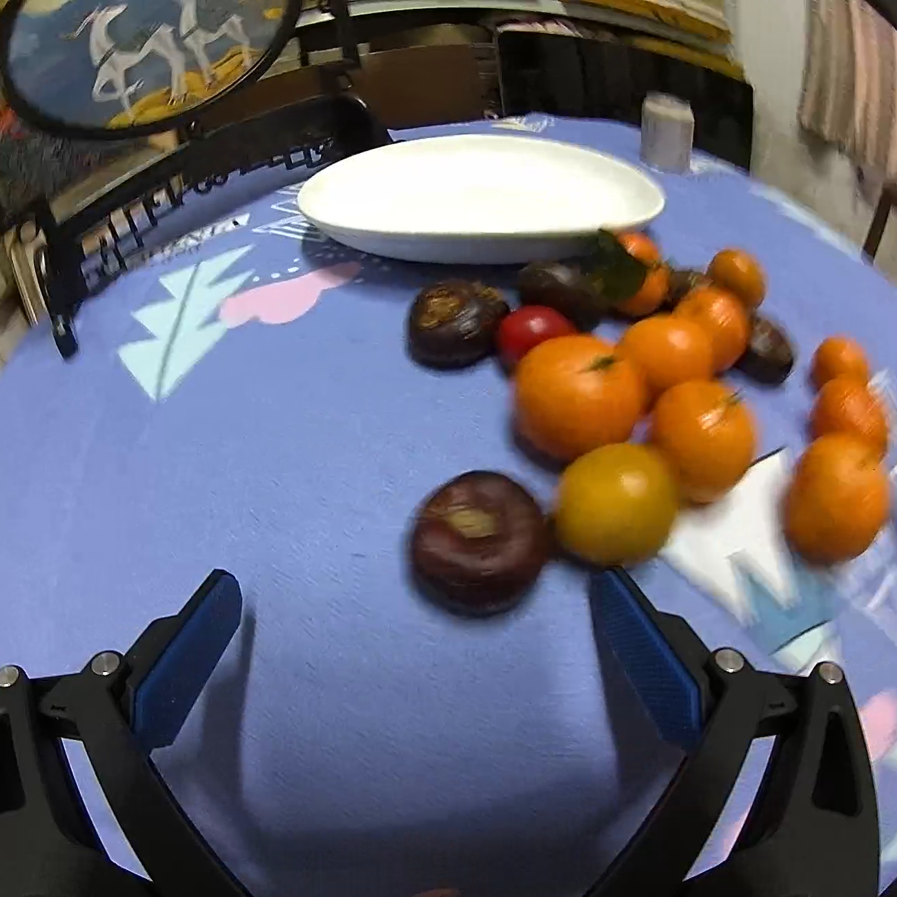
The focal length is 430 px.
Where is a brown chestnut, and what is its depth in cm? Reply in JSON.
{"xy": [769, 359], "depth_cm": 14.4}
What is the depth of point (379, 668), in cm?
10.9
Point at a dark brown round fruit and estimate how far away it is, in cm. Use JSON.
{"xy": [481, 540], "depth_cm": 11.2}
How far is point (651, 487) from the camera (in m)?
0.101
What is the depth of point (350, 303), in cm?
21.5
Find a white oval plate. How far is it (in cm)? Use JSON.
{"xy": [461, 197], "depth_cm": 28.1}
